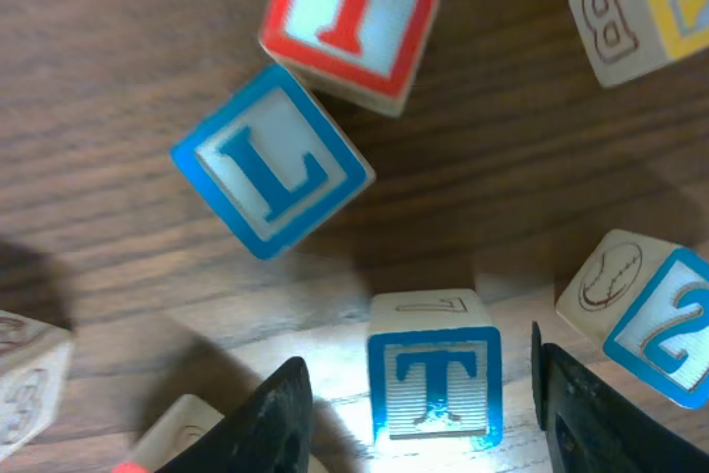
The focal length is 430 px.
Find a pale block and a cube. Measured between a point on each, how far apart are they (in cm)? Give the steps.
Pale block: pixel (435, 335), depth ≈ 9.6 cm
Cube: pixel (351, 41), depth ≈ 8.7 cm
Gap in the image plane ≈ 6.5 cm
Depth gap = 9.6 − 8.7 = 0.9 cm
Straight-line distance = √(gap in the image plane² + depth gap²) = √(6.5² + 0.9²) = 6.6 cm
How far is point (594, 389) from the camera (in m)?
0.072
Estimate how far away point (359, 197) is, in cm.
12.1
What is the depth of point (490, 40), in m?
0.117
